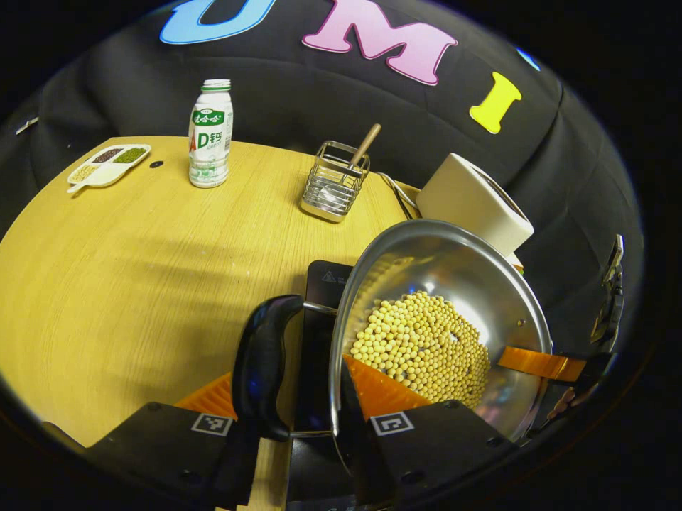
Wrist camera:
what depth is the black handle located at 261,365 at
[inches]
about 3.2 in
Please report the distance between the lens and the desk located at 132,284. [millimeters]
about 165 mm
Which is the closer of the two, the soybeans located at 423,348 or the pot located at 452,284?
the soybeans
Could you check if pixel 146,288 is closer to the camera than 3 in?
no
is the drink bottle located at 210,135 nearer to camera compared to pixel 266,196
yes
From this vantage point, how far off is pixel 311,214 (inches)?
about 13.7 in
